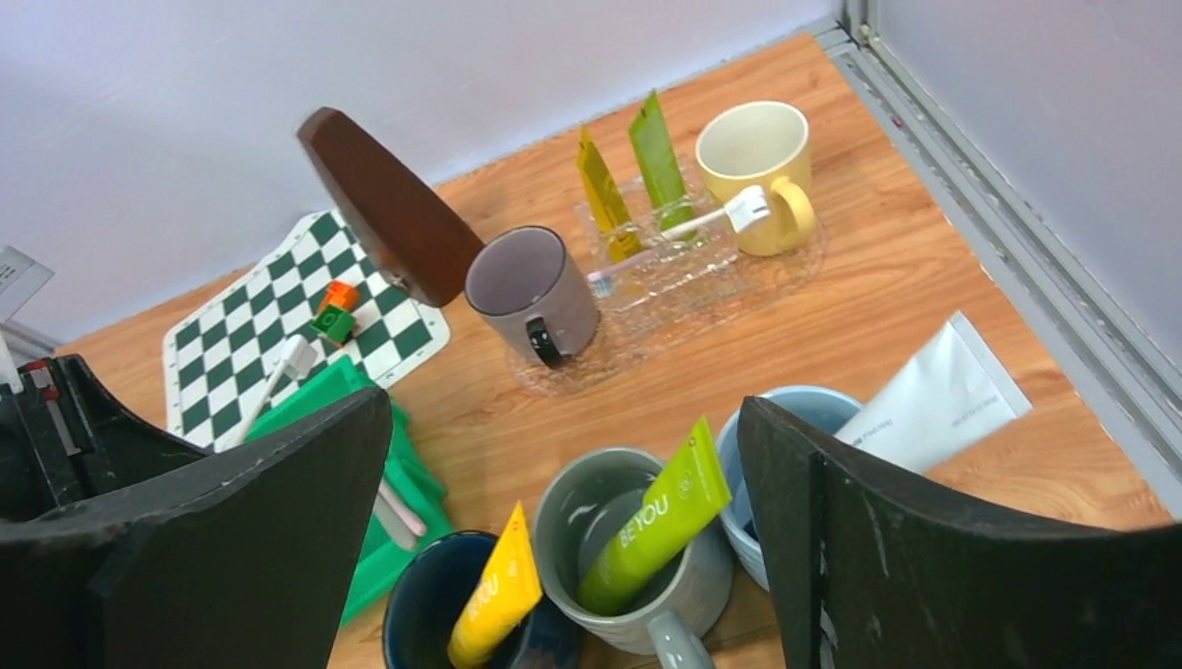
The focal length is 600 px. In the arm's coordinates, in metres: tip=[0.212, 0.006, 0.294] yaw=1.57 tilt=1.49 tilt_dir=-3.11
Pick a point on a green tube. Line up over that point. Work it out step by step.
Green tube: at (687, 495)
Going straight down, the gripper lands at: (714, 580)
Gap right in the image ≈ 0.002 m
Gap up in the image ≈ 0.026 m
Image right, in the arm's axes = (cos(yaw), sin(yaw)) = (cos(1.57), sin(1.57)) = (0.001, 1.000)
Image up, in the arm's axes = (-sin(yaw), cos(yaw)) = (-1.000, 0.001)
Move = gap right * image right + gap up * image up = 0.002 * (0.001, 1.000) + 0.026 * (-1.000, 0.001) = (-0.026, 0.002) m
Target = tip + move = (0.212, 0.006) + (-0.026, 0.002) = (0.186, 0.008) m
Length of the move = sqrt((-0.026)^2 + 0.002^2) = 0.026 m
Already lined up (within 0.02 m)? 0.026 >= 0.02, so no
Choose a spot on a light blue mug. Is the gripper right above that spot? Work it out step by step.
Light blue mug: at (827, 407)
Going straight down, the gripper lands at: (714, 580)
Gap right in the image ≈ 0.072 m
Gap up in the image ≈ 0.074 m
Image right, in the arm's axes = (cos(yaw), sin(yaw)) = (cos(1.57), sin(1.57)) = (0.001, 1.000)
Image up, in the arm's axes = (-sin(yaw), cos(yaw)) = (-1.000, 0.001)
Move = gap right * image right + gap up * image up = 0.072 * (0.001, 1.000) + 0.074 * (-1.000, 0.001) = (-0.074, 0.072) m
Target = tip + move = (0.212, 0.006) + (-0.074, 0.072) = (0.138, 0.078) m
Length of the move = sqrt((-0.074)^2 + 0.072^2) = 0.103 m
Lined up (within 0.02 m)? 0.103 >= 0.02, so no
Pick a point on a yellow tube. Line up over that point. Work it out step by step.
Yellow tube: at (506, 595)
Going straight down, the gripper lands at: (714, 580)
Gap right in the image ≈ -0.090 m
Gap up in the image ≈ -0.012 m
Image right, in the arm's axes = (cos(yaw), sin(yaw)) = (cos(1.57), sin(1.57)) = (0.001, 1.000)
Image up, in the arm's axes = (-sin(yaw), cos(yaw)) = (-1.000, 0.001)
Move = gap right * image right + gap up * image up = -0.090 * (0.001, 1.000) + (-0.012) * (-1.000, 0.001) = (0.012, -0.090) m
Target = tip + move = (0.212, 0.006) + (0.012, -0.090) = (0.224, -0.084) m
Length of the move = sqrt(0.012^2 + (-0.090)^2) = 0.091 m
Already lined up (within 0.02 m)? 0.091 >= 0.02, so no
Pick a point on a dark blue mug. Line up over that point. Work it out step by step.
Dark blue mug: at (436, 584)
Going straight down, the gripper lands at: (714, 580)
Gap right in the image ≈ -0.159 m
Gap up in the image ≈ 0.006 m
Image right, in the arm's axes = (cos(yaw), sin(yaw)) = (cos(1.57), sin(1.57)) = (0.001, 1.000)
Image up, in the arm's axes = (-sin(yaw), cos(yaw)) = (-1.000, 0.001)
Move = gap right * image right + gap up * image up = -0.159 * (0.001, 1.000) + 0.006 * (-1.000, 0.001) = (-0.006, -0.159) m
Target = tip + move = (0.212, 0.006) + (-0.006, -0.159) = (0.206, -0.153) m
Length of the move = sqrt((-0.006)^2 + (-0.159)^2) = 0.159 m
Already lined up (within 0.02 m)? 0.159 >= 0.02, so no
